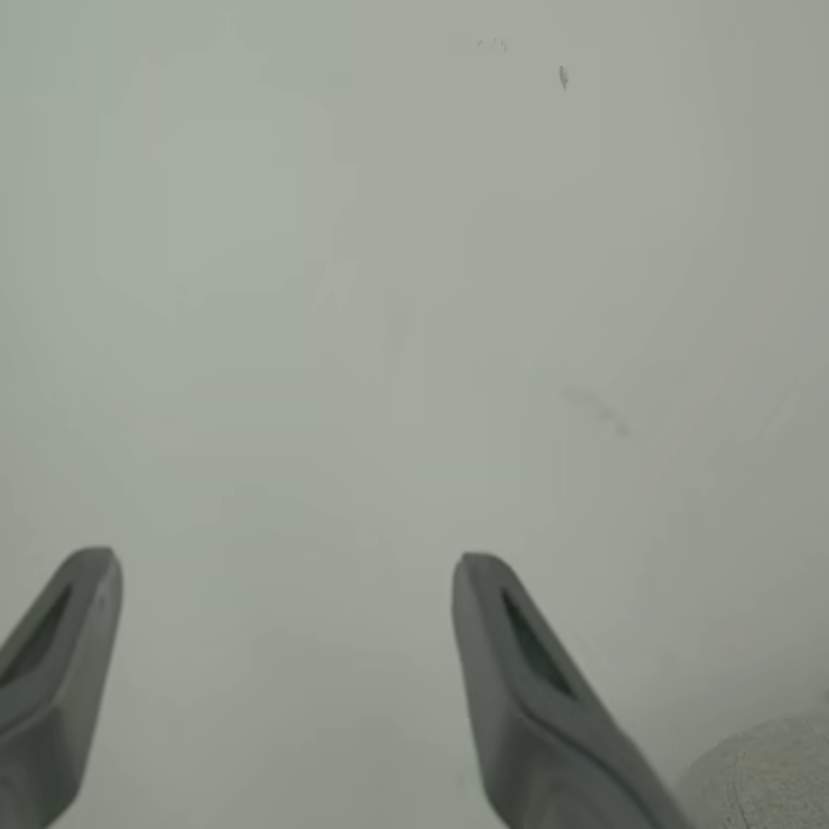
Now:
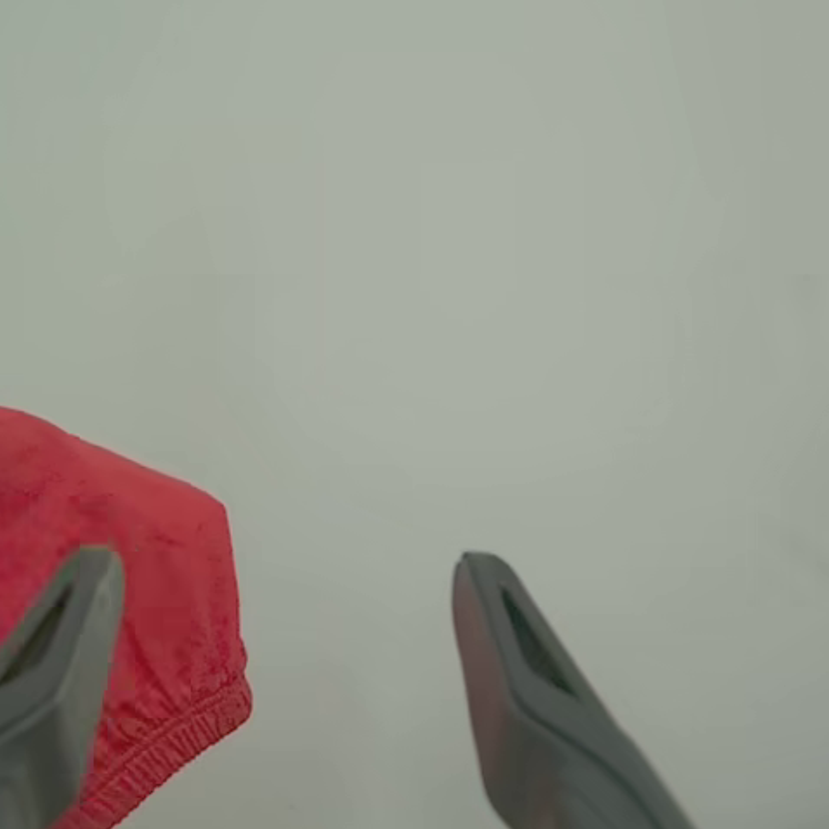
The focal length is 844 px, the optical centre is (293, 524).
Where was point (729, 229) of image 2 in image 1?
[459, 19]
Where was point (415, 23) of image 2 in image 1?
out of view
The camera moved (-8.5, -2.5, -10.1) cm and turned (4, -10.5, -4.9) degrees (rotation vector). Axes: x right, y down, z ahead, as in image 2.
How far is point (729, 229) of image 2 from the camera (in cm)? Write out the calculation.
Same point in image 1: (459, 19)
Lens distortion: small
With the camera's turn undone = (459, 19) rotated by (-4, 10.5, 4.9) degrees = (660, 92)
Disparity in y = 92 - 229 = -137 px
Pixels from centre = 92 - 524 = -432 px
Depth = (focal length * move down - pixels from centre * move ahead) / disparity = (844 * (-2.5) - (-432) * (-10.1)) / (-137) = (-2110 - 4363.2) / (-137) = -6473.2 / (-137) = 47.2 cm
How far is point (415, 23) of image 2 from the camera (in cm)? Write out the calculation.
Same point in image 1: out of view, so can't triangulate
Depth: about 49.5 cm
